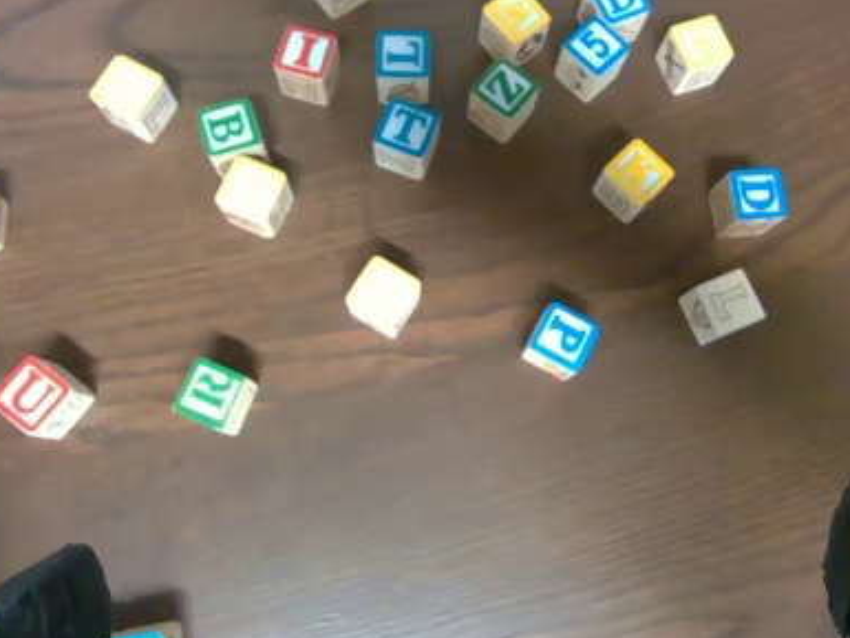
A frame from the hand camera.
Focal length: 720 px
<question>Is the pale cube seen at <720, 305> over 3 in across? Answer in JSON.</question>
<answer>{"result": false}</answer>
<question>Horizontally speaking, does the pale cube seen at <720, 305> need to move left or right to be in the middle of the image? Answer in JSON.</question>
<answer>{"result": "left"}</answer>
